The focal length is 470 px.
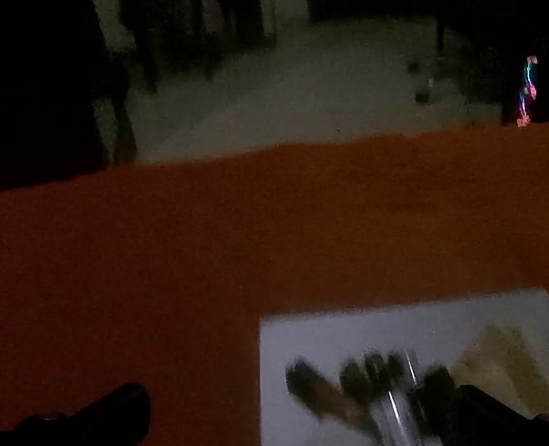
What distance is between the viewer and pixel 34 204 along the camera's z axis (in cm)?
70.9

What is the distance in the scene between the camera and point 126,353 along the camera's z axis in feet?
1.596

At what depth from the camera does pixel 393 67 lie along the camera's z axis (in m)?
2.207

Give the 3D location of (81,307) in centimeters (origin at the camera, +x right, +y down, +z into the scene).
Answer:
(-23.9, 9.8, 54.3)

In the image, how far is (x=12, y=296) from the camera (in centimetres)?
56.9

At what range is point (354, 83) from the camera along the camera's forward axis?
216.4 centimetres

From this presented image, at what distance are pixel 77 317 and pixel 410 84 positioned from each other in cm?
200.0

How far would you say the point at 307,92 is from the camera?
2.132m

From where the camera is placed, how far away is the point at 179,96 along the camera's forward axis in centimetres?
215.0

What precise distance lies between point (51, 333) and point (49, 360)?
0.037 m

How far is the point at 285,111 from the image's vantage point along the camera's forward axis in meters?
2.021

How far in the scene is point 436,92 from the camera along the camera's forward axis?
2072mm

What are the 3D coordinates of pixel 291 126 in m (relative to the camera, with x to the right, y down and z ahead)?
(0.068, -0.401, 1.928)

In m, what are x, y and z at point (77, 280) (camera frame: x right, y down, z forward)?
(-0.257, 0.069, 0.576)
